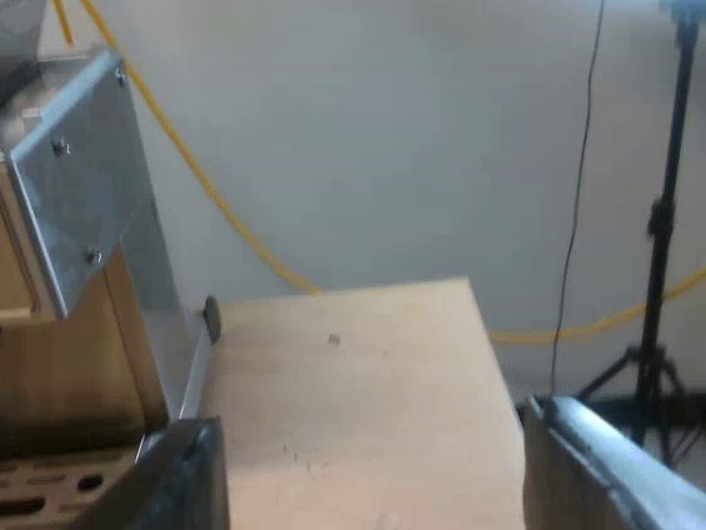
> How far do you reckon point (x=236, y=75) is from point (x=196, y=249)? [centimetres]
32cm.
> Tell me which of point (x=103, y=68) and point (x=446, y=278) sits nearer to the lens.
Point (x=103, y=68).
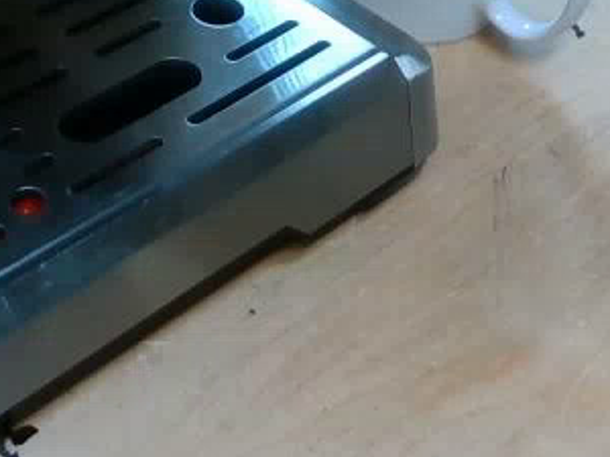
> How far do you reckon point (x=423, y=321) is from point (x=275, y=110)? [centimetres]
9cm.
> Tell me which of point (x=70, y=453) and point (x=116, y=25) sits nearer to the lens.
Point (x=70, y=453).
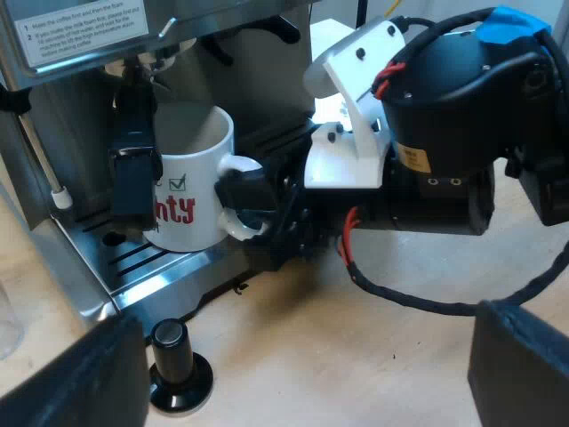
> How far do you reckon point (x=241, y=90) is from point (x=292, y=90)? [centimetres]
7cm.
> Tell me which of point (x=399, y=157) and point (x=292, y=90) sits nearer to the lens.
Point (x=399, y=157).
